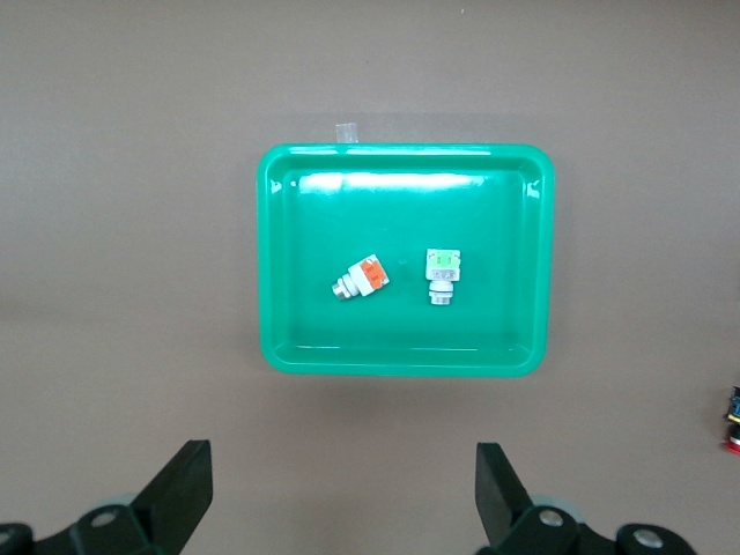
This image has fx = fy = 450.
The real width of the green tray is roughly 0.33 m.
